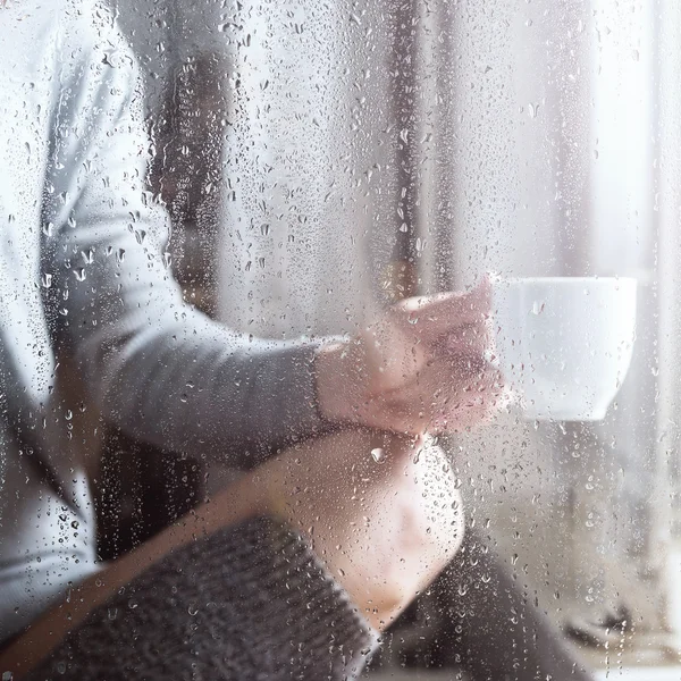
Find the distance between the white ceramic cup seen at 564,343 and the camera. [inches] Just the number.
31.5
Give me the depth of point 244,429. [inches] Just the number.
33.2
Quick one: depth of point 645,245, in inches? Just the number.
31.6
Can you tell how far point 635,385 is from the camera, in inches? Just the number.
31.5
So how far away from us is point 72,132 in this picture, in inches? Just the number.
34.3
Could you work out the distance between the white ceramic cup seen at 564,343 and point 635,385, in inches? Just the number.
2.1
